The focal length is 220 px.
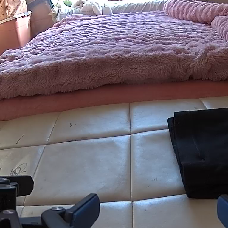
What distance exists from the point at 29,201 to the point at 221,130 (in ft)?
1.233

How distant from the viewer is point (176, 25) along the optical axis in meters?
1.275

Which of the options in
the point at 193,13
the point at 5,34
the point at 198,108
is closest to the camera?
the point at 198,108

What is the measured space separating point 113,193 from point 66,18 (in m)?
2.072

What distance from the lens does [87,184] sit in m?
0.372

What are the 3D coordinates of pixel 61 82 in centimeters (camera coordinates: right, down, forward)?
(-15.8, -9.4, 64.2)

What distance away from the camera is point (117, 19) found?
1.716m

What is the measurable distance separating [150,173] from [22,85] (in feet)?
1.607

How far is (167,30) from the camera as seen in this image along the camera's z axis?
111.3cm

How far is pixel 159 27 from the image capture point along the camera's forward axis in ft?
4.171

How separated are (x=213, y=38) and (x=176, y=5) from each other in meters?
0.876

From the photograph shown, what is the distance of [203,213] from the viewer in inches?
10.17

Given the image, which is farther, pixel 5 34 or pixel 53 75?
pixel 5 34

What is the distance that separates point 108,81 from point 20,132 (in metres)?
0.286

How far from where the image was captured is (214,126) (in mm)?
383

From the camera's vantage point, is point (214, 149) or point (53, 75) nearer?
point (214, 149)

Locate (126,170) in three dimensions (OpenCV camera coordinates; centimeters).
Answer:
(2.1, 9.9, 38.2)

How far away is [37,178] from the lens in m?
0.409

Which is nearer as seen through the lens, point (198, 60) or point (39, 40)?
point (198, 60)

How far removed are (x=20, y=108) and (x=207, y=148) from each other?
21.57 inches

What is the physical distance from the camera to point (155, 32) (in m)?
1.067

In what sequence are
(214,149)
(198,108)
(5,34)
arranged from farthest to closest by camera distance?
(5,34), (198,108), (214,149)

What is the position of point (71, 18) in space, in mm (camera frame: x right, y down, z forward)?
(-454, -948, 2046)
